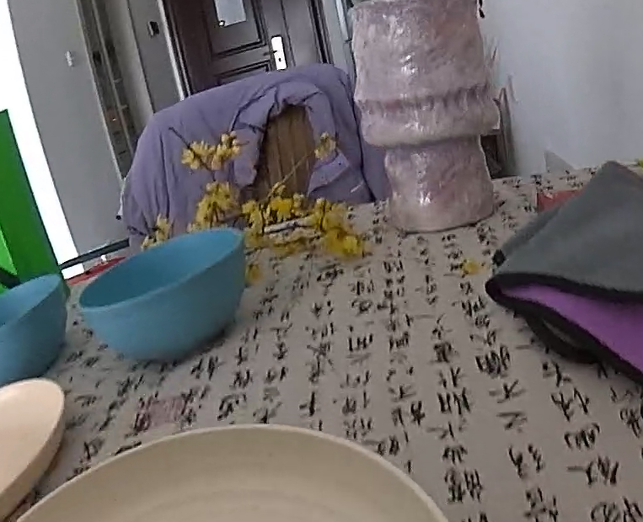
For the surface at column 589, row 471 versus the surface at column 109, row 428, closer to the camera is the surface at column 589, row 471.
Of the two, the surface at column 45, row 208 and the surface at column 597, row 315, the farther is the surface at column 45, row 208.
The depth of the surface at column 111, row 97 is 369.6 cm.
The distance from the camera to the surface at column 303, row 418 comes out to 36.0 cm.
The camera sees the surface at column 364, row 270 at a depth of 54.3 cm.
